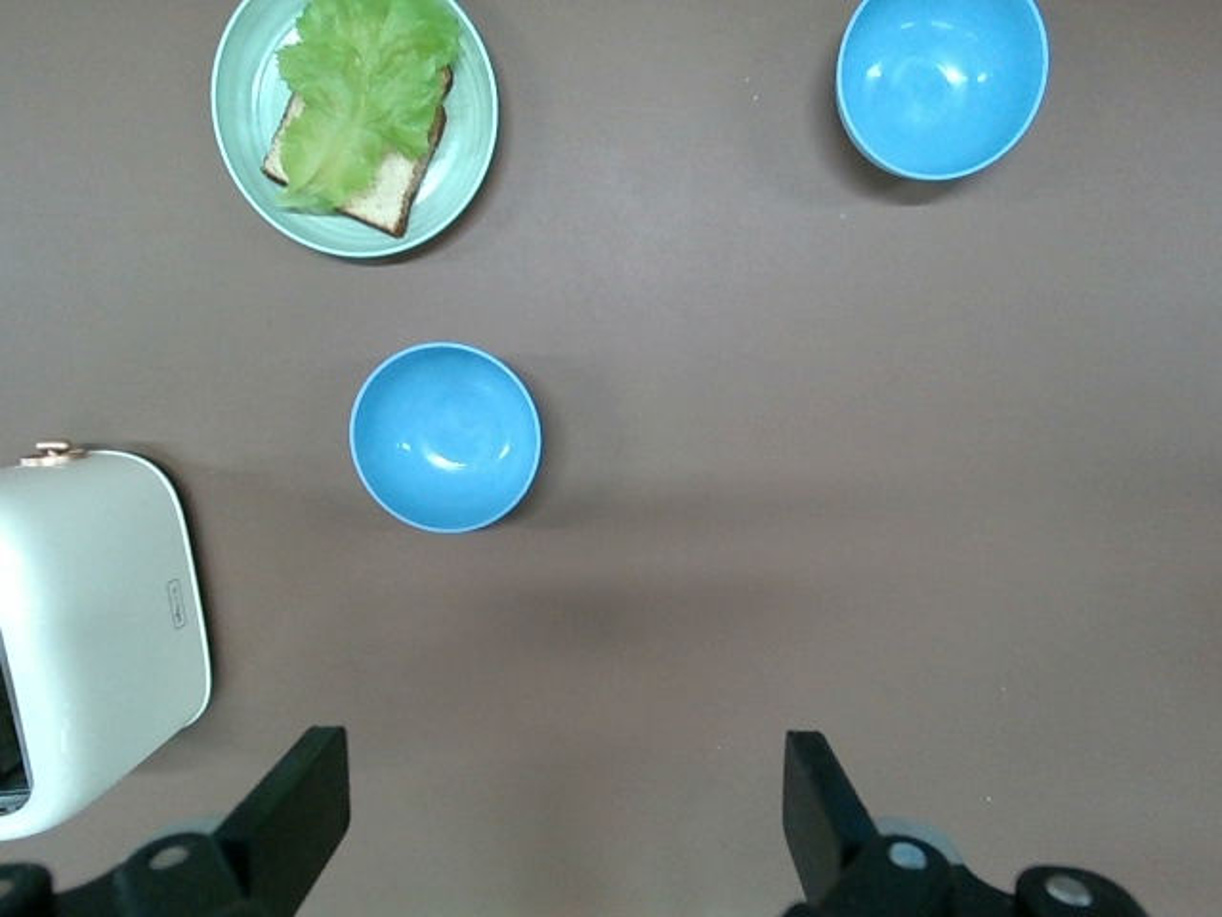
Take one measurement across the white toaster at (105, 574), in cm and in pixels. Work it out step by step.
True size: about 23.9 cm
Edges: (105, 451), (105, 789)
Size in the image = 789 - 451 = 338 px
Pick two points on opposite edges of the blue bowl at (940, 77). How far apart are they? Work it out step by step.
True size: about 13.1 cm
Edges: (837, 89), (1043, 89)
Size in the image = 1043 - 837 = 206 px
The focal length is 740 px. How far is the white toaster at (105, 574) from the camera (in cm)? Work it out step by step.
Distance from the camera = focal length * true size / size in the image = 740 * 23.9 / 338 = 52.3 cm
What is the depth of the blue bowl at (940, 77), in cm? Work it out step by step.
Distance from the camera = focal length * true size / size in the image = 740 * 13.1 / 206 = 47.1 cm
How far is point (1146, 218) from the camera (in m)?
0.535
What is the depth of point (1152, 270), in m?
0.540
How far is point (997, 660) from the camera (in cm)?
59.4
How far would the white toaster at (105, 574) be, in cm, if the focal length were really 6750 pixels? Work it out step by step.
Distance from the camera = focal length * true size / size in the image = 6750 * 23.9 / 338 = 477.3 cm
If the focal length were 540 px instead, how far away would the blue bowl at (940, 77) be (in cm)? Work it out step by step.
Distance from the camera = focal length * true size / size in the image = 540 * 13.1 / 206 = 34.3 cm
